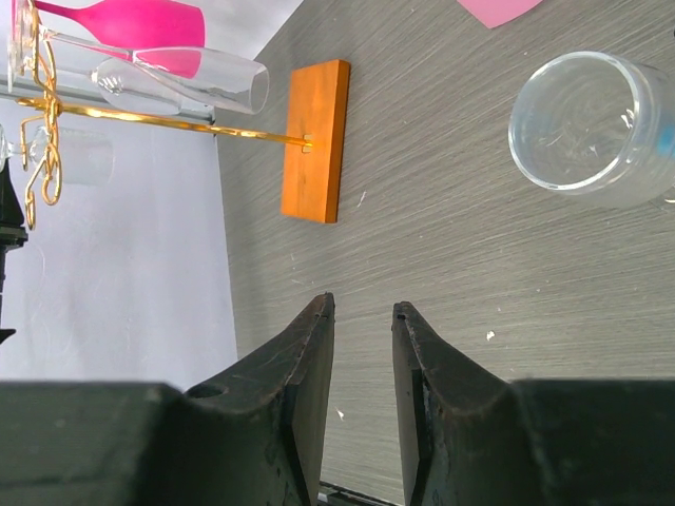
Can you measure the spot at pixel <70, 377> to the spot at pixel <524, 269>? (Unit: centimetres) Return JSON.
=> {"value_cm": 76.2}
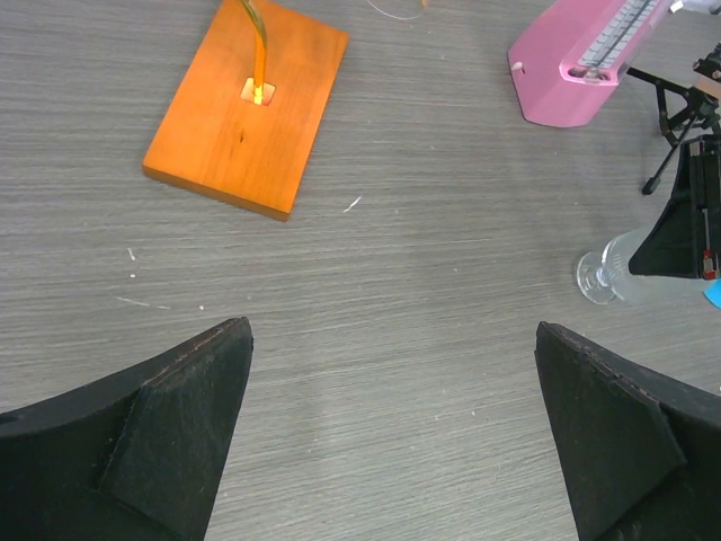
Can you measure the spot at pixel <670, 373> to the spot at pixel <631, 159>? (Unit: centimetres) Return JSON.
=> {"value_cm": 26.0}
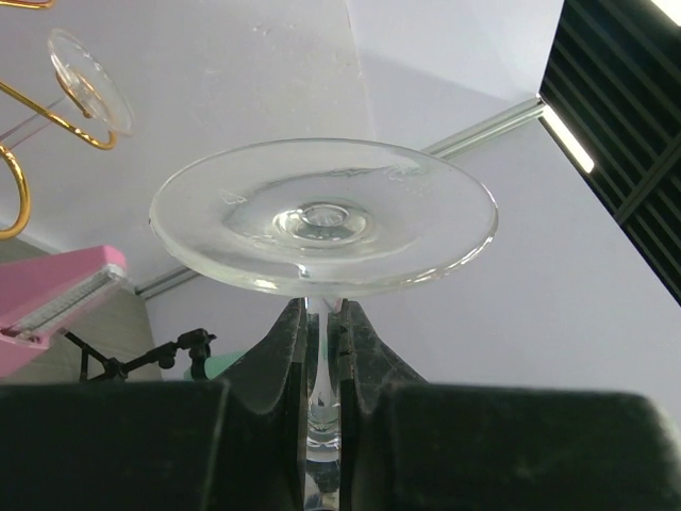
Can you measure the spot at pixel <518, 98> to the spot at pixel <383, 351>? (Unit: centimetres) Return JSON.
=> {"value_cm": 99.3}
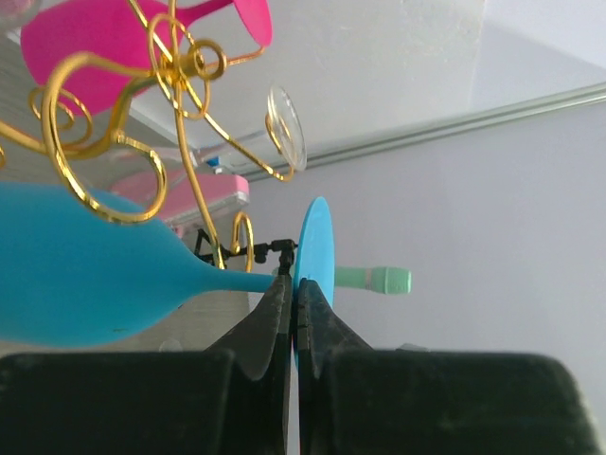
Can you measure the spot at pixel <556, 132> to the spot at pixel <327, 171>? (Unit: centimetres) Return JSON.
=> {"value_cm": 51.9}
